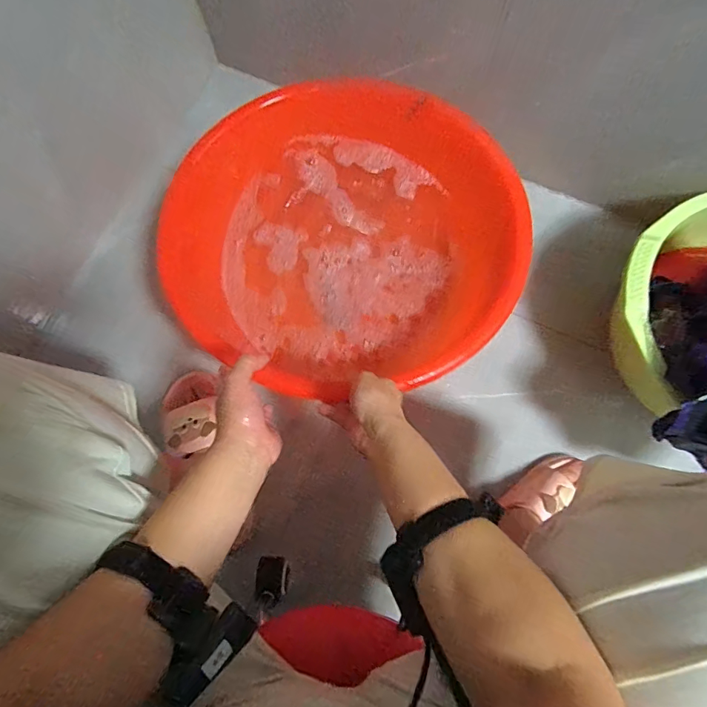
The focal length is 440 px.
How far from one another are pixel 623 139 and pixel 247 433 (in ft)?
2.312

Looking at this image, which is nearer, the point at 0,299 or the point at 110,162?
the point at 0,299

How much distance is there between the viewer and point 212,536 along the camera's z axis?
35.0 cm

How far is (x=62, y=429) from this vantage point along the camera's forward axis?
13.03 inches

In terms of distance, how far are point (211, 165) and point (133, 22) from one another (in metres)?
0.226

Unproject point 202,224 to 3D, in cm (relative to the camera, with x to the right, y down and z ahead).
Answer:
(-23.9, -20.5, 69.6)

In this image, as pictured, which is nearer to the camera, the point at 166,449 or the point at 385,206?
the point at 166,449

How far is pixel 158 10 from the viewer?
2.196ft

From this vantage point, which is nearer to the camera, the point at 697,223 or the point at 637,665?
the point at 637,665

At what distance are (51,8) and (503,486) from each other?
2.864 feet

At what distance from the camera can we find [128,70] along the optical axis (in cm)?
67.0

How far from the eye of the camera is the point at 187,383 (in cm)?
69.3

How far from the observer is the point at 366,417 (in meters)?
0.426

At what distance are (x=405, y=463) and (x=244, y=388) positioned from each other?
0.550ft

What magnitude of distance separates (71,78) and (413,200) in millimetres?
519

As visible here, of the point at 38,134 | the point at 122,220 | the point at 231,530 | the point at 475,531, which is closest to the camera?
the point at 475,531

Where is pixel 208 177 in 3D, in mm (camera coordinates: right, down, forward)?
(-223, -271, 676)

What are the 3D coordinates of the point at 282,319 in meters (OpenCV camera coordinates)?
(-0.115, -0.055, 0.711)

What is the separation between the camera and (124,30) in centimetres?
63.7

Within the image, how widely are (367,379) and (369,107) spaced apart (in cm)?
50.6

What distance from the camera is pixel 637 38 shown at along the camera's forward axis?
607 millimetres

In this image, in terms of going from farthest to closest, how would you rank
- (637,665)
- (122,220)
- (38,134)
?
(122,220)
(38,134)
(637,665)

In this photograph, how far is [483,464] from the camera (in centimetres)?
69.4
